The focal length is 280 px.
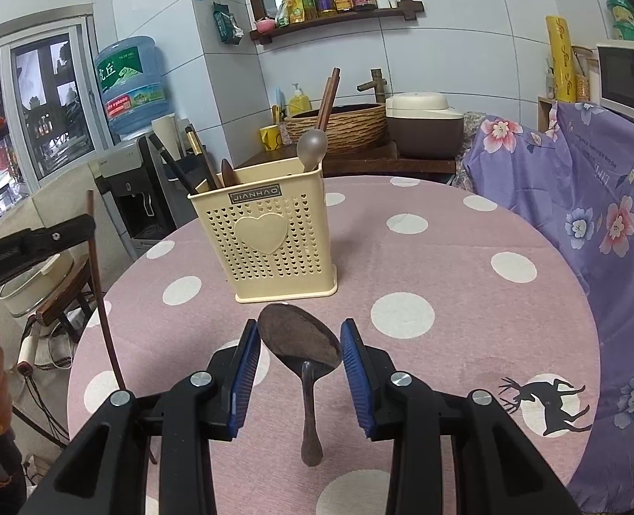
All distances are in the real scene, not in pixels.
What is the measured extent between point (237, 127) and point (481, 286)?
103.6cm

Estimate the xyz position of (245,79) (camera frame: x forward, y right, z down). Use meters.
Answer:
(0.993, -0.298, -0.771)

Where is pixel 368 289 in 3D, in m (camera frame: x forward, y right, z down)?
(0.331, 0.063, 0.038)

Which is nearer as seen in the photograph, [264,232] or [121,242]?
[264,232]

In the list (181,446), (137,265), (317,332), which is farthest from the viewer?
(137,265)

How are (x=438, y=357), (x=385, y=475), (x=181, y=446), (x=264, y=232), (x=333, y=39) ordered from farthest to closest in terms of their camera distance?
1. (x=333, y=39)
2. (x=264, y=232)
3. (x=438, y=357)
4. (x=385, y=475)
5. (x=181, y=446)

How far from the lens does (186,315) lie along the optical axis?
0.341 metres

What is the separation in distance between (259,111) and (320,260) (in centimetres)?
108.6

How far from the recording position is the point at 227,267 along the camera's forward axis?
1.041 feet

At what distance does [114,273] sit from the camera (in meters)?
0.972

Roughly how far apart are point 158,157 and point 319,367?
97.5 cm

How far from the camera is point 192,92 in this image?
0.849 m

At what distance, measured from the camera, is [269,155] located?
1056 mm

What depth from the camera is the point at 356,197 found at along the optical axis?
0.559 meters

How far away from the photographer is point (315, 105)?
1138 millimetres

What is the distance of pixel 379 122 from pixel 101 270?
3.991 feet

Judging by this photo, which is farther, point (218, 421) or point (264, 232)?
point (264, 232)

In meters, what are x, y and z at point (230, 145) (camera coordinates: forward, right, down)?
(0.977, -0.330, -0.433)

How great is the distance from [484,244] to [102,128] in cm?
139.4

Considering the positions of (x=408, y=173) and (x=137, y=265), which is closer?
(x=137, y=265)

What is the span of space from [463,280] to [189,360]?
0.339 meters

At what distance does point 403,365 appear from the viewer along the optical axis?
0.236 m

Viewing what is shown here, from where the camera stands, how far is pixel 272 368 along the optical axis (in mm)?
256
